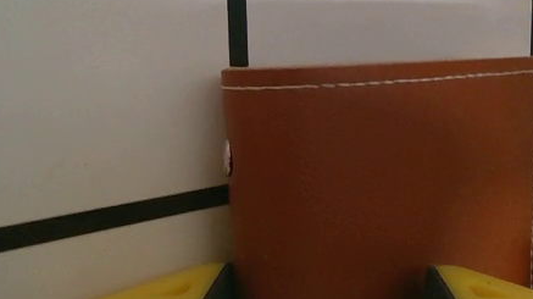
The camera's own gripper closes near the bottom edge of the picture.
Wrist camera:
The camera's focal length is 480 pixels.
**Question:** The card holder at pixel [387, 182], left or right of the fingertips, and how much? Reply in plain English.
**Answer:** 0.010 m to the right, roughly.

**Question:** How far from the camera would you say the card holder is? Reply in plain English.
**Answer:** Approximately 0.090 m.

